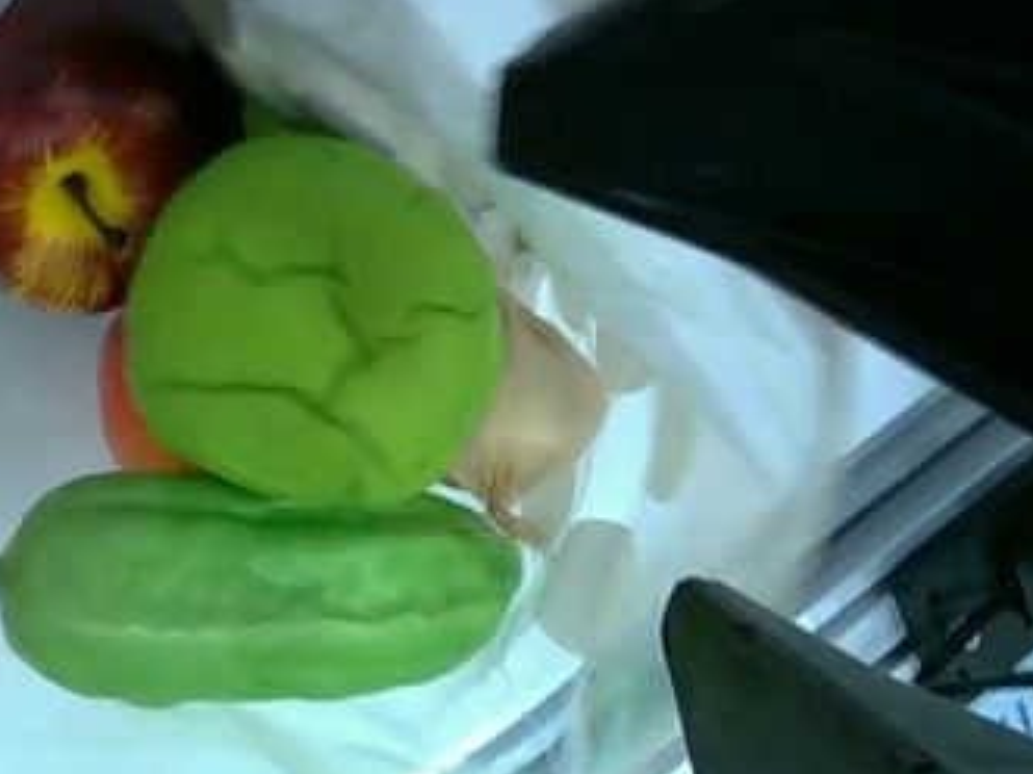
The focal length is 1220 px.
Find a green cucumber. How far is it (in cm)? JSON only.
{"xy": [251, 594], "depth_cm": 21.9}
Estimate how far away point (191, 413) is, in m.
0.215
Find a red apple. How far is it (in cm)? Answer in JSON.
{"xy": [51, 142], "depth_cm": 22.7}
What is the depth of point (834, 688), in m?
0.105
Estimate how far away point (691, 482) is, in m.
0.437
